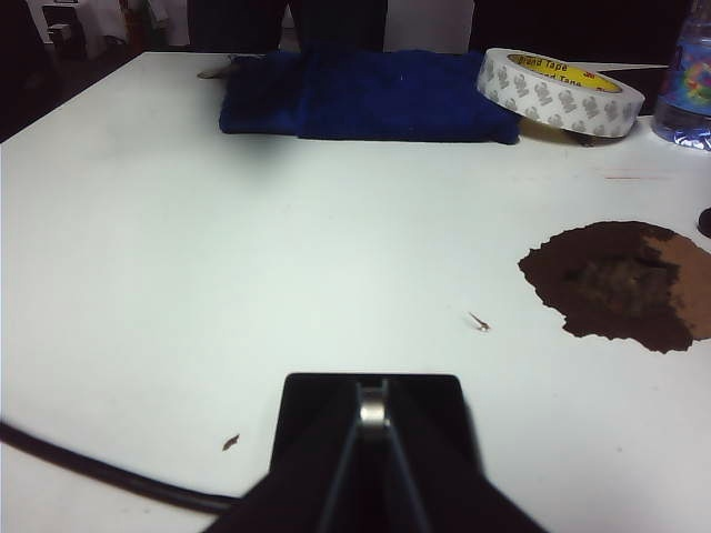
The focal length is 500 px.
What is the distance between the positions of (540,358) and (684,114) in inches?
10.49

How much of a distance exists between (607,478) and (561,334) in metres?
0.060

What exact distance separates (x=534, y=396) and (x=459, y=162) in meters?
0.171

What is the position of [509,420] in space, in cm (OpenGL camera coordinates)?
(4.9, -5.2, -17.0)

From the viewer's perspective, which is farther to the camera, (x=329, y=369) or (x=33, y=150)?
(x=33, y=150)

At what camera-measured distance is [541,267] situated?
237 mm

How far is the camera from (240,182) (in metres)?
0.282

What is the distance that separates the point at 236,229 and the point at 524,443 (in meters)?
0.159

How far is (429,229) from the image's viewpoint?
0.253 meters

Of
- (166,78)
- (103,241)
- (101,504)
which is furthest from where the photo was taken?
(166,78)

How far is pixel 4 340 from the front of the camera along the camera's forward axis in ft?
0.619

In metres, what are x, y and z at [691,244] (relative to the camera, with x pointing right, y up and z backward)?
(0.170, 0.010, -0.261)

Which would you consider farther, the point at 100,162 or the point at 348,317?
the point at 100,162

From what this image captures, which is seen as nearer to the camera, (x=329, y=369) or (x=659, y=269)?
(x=329, y=369)

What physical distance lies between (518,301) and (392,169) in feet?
0.391

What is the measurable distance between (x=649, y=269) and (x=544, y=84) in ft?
0.473

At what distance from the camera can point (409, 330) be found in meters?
0.199

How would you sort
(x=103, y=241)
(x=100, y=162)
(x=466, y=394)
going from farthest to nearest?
1. (x=100, y=162)
2. (x=103, y=241)
3. (x=466, y=394)

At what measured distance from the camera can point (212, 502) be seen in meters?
0.140

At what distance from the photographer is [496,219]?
0.868ft

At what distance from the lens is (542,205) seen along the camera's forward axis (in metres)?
0.278

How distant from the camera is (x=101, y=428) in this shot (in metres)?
0.157

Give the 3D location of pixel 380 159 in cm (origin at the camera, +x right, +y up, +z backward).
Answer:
(1.1, 6.5, -30.8)
